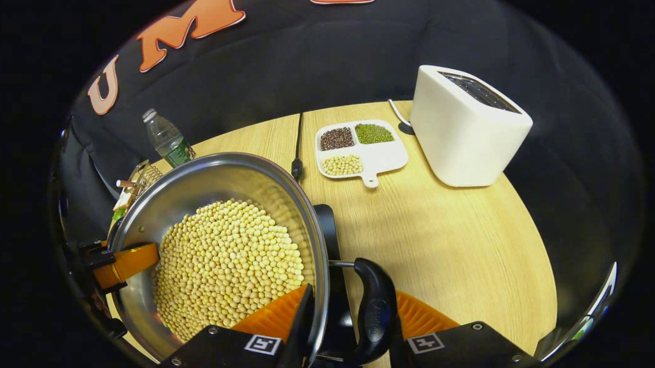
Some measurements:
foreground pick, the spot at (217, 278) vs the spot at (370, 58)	The spot at (217, 278).
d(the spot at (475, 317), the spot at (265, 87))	26.9 in.
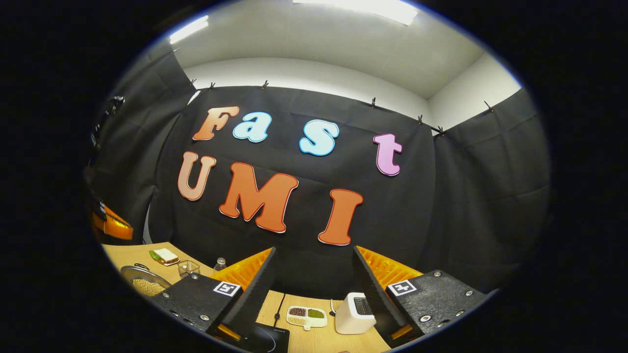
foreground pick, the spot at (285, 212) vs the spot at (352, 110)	The spot at (285, 212).
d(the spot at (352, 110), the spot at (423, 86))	60.7 in.
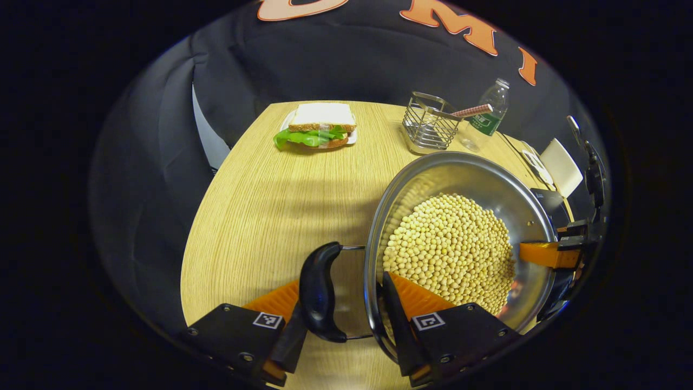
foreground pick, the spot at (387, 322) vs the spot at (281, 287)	The spot at (387, 322).
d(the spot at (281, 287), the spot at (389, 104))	20.3 in.
